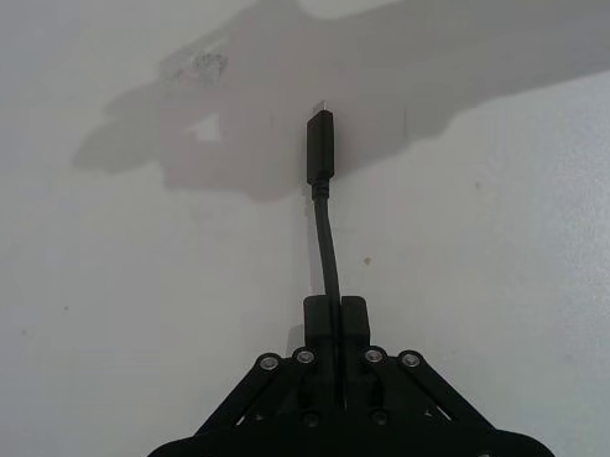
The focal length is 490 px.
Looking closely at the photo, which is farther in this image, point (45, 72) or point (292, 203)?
point (45, 72)

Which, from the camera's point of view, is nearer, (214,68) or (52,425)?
(52,425)

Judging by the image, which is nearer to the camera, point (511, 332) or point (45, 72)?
point (511, 332)

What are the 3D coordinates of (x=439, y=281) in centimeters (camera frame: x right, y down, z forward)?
(4.9, 1.9, 17.4)

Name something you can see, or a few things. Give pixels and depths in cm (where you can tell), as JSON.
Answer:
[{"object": "data cable", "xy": [327, 240]}, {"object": "longer slim plug", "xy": [321, 149], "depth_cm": 18.7}]

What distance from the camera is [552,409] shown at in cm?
15.4

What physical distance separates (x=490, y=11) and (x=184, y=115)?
143 millimetres

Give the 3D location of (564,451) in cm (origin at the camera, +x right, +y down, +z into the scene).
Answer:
(8.2, 7.1, 14.9)

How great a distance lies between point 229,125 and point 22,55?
115mm

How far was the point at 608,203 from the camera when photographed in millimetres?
177

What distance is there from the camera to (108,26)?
239 millimetres

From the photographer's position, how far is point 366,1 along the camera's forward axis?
0.23m

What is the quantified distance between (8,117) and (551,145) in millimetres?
236

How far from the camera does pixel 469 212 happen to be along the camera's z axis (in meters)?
0.18

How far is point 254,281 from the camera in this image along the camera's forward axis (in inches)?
7.20

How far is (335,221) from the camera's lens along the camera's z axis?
0.615 feet

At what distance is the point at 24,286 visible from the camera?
19.4 cm

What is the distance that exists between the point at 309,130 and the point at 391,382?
4.00 inches
